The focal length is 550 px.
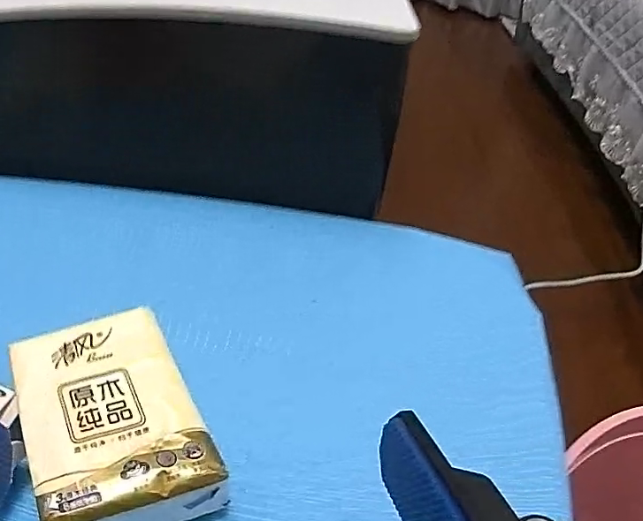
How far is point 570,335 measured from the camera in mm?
684

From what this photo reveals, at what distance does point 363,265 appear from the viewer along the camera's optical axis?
0.245 meters

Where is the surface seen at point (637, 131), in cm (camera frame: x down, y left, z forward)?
(-22.0, -55.7, 80.5)

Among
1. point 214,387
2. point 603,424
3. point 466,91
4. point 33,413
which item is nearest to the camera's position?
point 33,413

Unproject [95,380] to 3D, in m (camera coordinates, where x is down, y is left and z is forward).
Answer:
(0.036, 0.067, 0.150)

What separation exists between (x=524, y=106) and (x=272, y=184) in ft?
3.913

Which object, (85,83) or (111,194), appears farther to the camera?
(111,194)

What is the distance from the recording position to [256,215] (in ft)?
0.848

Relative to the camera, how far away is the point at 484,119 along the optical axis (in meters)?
1.156

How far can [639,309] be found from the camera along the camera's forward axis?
744 mm

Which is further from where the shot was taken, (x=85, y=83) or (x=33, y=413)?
(x=85, y=83)

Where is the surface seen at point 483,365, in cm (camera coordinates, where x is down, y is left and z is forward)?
(4.1, -6.7, 21.3)

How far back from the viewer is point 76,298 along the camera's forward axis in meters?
0.206

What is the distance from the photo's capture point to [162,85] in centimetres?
22.7

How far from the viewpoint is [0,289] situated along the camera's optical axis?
0.662 feet

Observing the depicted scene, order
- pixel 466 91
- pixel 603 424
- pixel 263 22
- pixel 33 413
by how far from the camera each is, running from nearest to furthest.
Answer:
pixel 33 413, pixel 263 22, pixel 603 424, pixel 466 91

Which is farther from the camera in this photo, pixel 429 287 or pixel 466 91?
pixel 466 91

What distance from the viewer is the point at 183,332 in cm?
20.2

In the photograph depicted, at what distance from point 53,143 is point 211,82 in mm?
92

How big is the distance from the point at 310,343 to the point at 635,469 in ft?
0.715

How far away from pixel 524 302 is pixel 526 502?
10.3cm

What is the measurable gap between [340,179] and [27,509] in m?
0.192

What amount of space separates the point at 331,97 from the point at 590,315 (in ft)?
2.109
